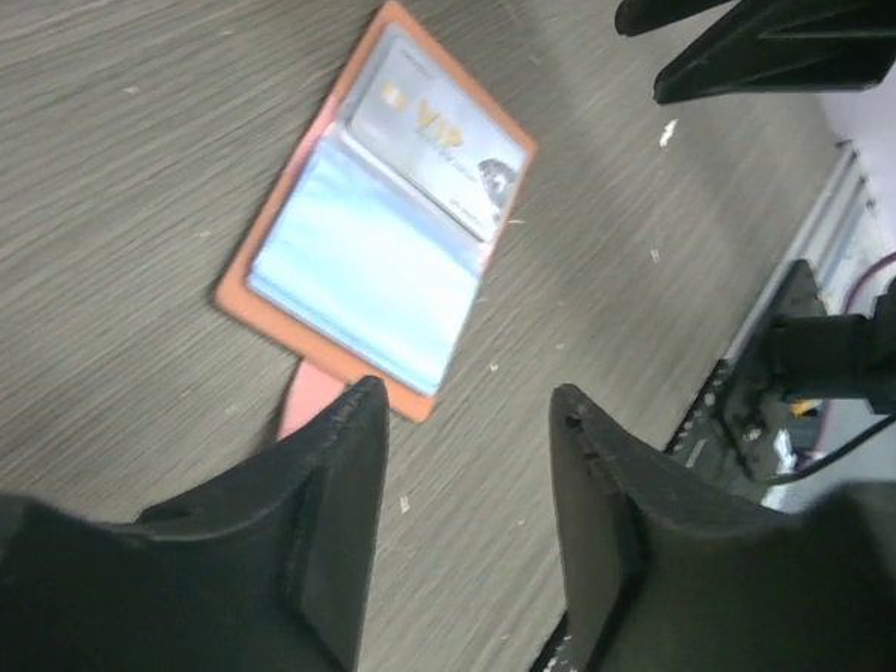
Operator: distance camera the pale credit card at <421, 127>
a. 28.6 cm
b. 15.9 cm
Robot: a
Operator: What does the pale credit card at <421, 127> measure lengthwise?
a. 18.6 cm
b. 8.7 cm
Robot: b
